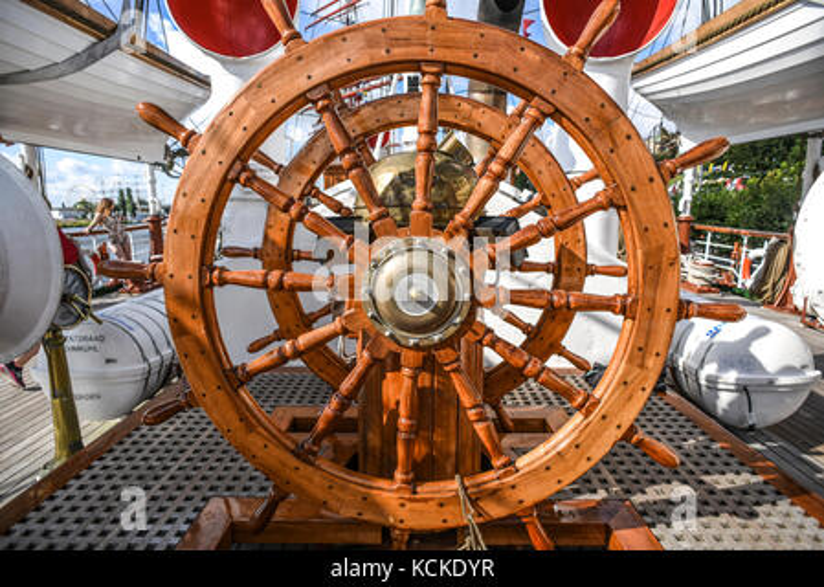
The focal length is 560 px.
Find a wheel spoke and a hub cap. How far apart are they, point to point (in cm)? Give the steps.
Wheel spoke: pixel (426, 149), depth: about 150.4 cm
Hub cap: pixel (417, 292), depth: about 146.1 cm
Gap across the image: about 38.8 cm
Depth gap = 150.4 - 146.1 = 4.3 cm
Straight-line distance = sqrt(gap across the image^2 + depth gap^2) = sqrt(38.8^2 + 4.3^2) = 39.0 cm
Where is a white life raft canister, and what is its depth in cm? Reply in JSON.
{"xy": [742, 369], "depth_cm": 278.2}
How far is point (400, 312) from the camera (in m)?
1.48
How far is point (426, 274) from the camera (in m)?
1.46
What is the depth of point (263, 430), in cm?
159.3
